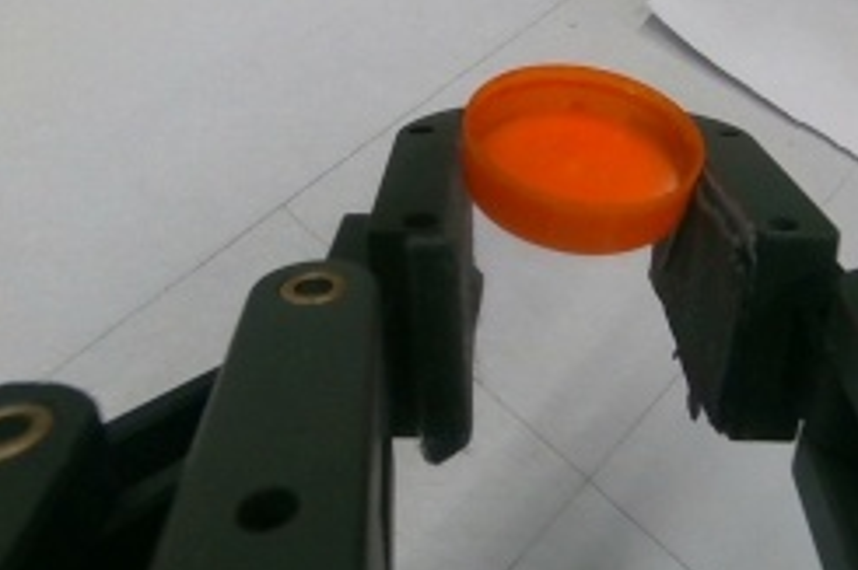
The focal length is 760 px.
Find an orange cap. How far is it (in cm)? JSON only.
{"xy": [583, 152], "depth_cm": 8.2}
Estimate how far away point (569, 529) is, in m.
0.137
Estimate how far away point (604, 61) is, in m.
0.205
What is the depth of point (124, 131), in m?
0.187
